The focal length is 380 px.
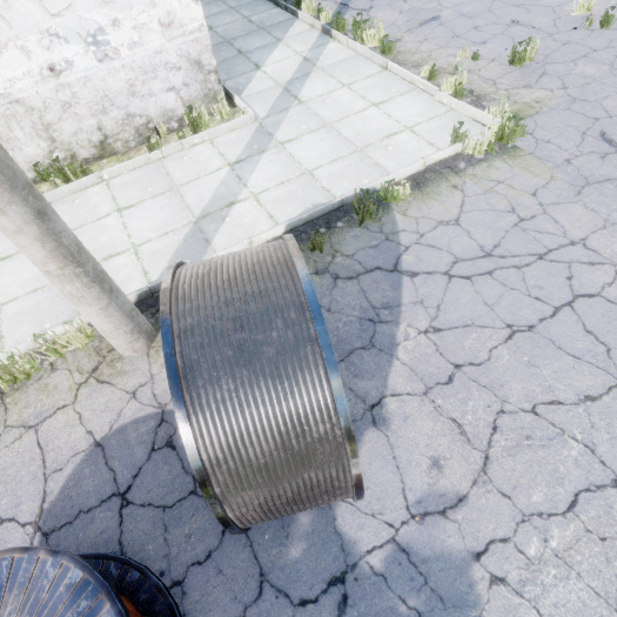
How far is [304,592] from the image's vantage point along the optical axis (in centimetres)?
296

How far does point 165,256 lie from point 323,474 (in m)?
4.31

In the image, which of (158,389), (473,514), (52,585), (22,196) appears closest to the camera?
(52,585)

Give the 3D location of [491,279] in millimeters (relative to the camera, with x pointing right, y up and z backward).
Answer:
(2246, 345, -4697)

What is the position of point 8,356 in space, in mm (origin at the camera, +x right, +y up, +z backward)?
(-3423, -559, -4194)

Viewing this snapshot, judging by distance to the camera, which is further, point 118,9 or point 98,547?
point 118,9

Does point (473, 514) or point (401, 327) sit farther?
point (401, 327)

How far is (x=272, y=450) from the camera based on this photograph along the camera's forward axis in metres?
2.03

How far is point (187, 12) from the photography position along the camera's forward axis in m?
6.38

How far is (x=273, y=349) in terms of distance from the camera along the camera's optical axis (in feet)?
6.71

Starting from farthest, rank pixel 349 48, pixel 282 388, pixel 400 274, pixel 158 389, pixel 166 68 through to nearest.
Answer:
pixel 349 48
pixel 166 68
pixel 400 274
pixel 158 389
pixel 282 388

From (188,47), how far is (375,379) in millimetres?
6494

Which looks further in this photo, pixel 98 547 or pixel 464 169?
pixel 464 169

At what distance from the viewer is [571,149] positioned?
602 centimetres

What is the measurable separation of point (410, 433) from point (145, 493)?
2.67 m

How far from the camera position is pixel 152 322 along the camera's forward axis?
4.77 metres

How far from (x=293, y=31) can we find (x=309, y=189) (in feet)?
20.6

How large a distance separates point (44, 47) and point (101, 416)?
5.60 meters

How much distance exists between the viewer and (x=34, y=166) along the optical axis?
6633 mm

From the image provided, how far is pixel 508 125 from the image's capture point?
6.07 metres

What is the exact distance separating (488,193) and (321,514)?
4.89 m

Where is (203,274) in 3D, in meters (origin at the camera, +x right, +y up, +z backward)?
(-0.68, 0.21, -2.43)

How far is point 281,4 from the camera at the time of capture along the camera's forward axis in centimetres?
1067
